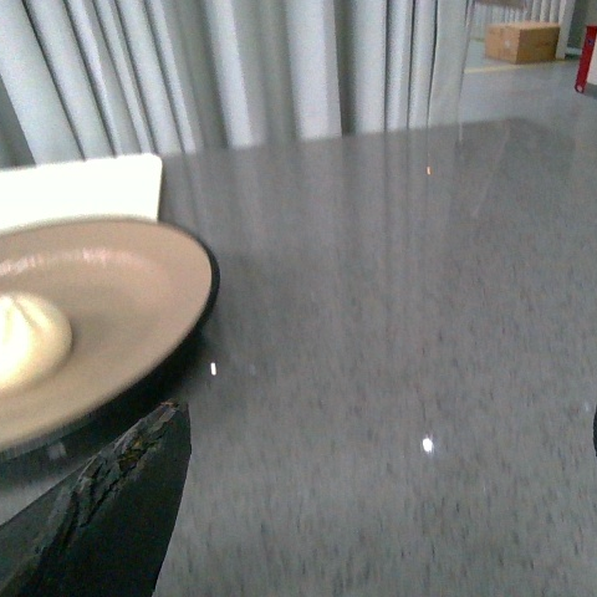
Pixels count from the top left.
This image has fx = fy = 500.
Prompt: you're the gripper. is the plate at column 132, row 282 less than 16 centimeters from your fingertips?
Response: No.

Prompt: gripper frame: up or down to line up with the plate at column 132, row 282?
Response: Down.

